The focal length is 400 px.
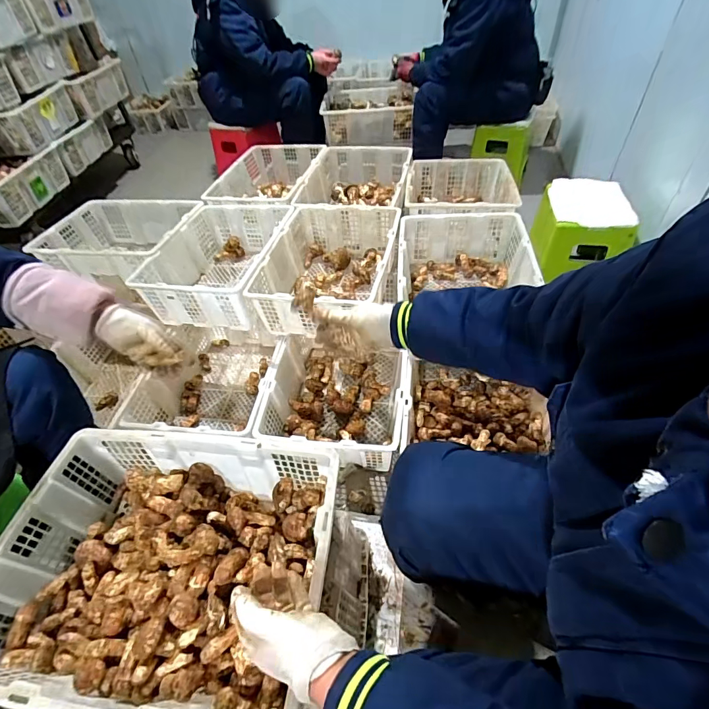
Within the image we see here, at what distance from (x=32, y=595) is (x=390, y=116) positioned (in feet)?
6.616

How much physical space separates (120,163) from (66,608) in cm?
239.1

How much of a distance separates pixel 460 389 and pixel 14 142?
194.3 cm

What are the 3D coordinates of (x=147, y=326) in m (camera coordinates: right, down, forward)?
(-0.375, -0.051, 0.718)

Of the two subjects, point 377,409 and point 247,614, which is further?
point 377,409

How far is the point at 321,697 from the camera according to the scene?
0.338 m

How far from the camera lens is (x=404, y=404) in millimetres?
965

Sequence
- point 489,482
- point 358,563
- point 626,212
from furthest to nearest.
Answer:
point 626,212
point 358,563
point 489,482

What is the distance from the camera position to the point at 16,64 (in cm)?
150.6

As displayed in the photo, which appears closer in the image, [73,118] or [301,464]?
[301,464]

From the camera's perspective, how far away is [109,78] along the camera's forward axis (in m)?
1.978

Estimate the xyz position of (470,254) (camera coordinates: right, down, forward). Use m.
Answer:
(0.387, -0.334, 1.324)

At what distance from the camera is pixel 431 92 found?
168.3 centimetres

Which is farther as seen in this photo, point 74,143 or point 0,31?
point 74,143

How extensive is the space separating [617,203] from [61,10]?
231.4 centimetres

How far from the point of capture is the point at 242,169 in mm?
1594

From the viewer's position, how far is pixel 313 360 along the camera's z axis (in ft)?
4.075

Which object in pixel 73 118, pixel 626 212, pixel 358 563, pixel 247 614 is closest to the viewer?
pixel 247 614

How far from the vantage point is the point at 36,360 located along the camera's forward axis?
2.194ft

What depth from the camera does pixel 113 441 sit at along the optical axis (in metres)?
0.688

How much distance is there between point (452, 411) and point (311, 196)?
0.890 metres

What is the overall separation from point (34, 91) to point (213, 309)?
1.396m

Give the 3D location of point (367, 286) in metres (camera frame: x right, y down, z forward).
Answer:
(0.041, -0.214, 1.253)
